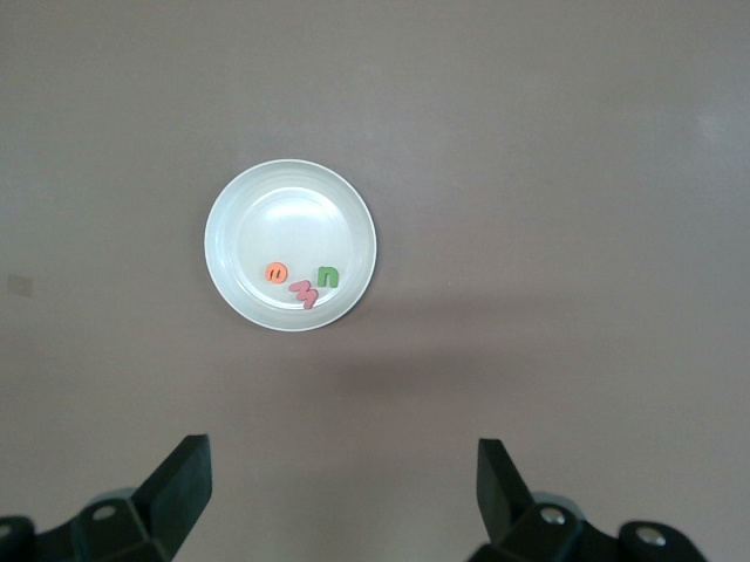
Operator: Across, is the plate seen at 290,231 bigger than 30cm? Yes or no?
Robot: No
